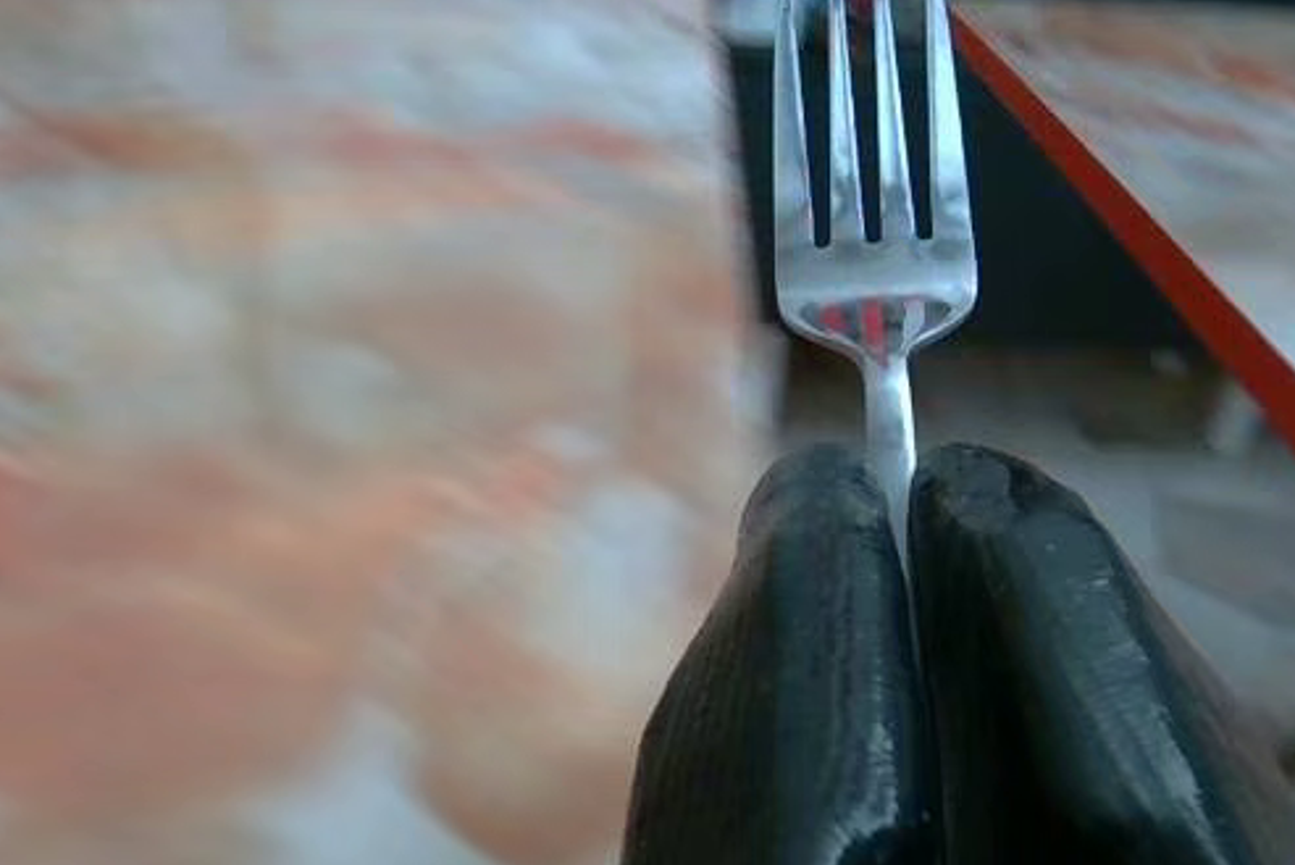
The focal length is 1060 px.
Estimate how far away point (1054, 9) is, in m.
0.809
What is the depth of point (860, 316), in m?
0.120
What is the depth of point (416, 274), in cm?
33.5
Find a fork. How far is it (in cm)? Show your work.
Position in the image: (873, 298)
Edge pixels: (776, 284), (974, 263)
Apparent size = √((974 − 776)² + (284 − 263)²) = 199 px
Actual size ≈ 2.3 cm
Distance from the camera = focal length × actual size / apparent size = 1060 × 2.3 / 199 = 12.3 cm
